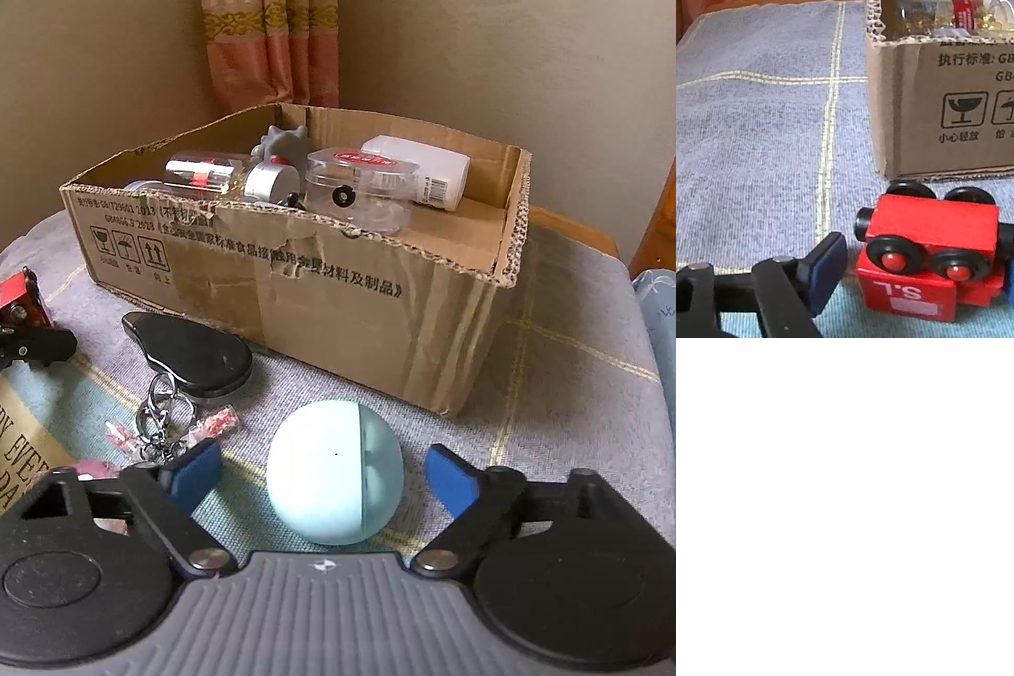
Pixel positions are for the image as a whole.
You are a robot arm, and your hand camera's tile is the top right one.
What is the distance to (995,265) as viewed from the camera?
12.2 cm

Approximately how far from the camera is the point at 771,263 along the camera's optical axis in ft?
0.348

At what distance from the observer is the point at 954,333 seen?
0.138 m

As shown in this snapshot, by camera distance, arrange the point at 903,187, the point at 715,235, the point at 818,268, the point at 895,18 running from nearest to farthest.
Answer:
the point at 818,268 < the point at 903,187 < the point at 715,235 < the point at 895,18

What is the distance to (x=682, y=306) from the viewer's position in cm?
8.6

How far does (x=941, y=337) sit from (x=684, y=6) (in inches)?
28.29

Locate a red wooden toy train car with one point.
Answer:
(932, 257)

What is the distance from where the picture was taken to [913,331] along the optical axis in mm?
141

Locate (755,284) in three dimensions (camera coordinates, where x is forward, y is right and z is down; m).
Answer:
(0.095, -0.024, 0.029)

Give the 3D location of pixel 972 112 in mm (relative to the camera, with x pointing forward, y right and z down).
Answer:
(163, 56, -25)

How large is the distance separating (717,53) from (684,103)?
7.2cm

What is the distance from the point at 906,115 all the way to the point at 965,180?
0.054m

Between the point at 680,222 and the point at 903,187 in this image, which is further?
the point at 680,222

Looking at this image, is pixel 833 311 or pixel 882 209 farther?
pixel 833 311

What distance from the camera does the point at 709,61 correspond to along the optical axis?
0.969ft

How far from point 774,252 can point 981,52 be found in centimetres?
12.4

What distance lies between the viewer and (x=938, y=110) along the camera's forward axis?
0.532 feet

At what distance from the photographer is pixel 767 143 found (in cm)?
22.3
